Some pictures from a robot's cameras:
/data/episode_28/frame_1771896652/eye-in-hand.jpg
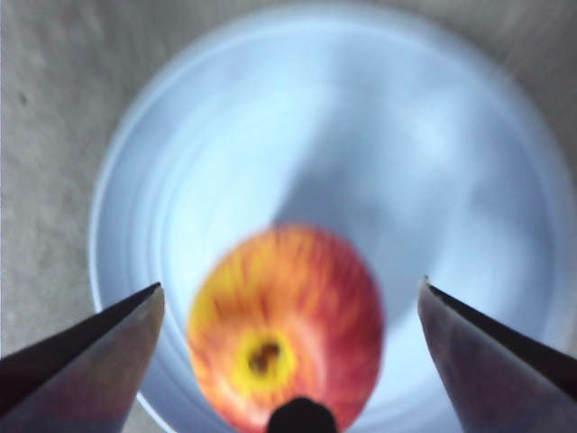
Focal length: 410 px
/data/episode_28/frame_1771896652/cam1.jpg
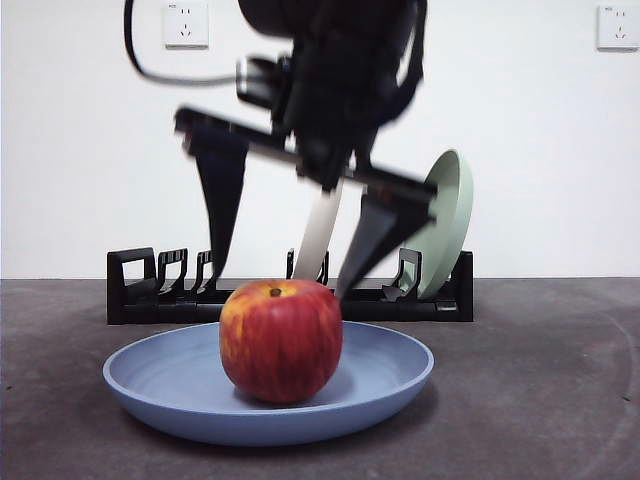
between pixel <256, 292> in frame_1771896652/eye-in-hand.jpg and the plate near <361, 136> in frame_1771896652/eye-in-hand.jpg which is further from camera plate near <361, 136> in frame_1771896652/eye-in-hand.jpg
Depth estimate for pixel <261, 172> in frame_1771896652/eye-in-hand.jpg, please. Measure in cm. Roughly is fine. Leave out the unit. 19
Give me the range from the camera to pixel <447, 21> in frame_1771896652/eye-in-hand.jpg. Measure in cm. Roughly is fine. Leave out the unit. 17
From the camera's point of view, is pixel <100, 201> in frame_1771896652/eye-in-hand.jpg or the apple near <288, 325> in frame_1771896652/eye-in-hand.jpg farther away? pixel <100, 201> in frame_1771896652/eye-in-hand.jpg
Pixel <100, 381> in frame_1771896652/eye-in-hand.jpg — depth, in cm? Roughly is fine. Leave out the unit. 9
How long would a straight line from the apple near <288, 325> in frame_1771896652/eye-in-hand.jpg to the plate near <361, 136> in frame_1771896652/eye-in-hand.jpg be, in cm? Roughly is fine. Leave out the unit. 9
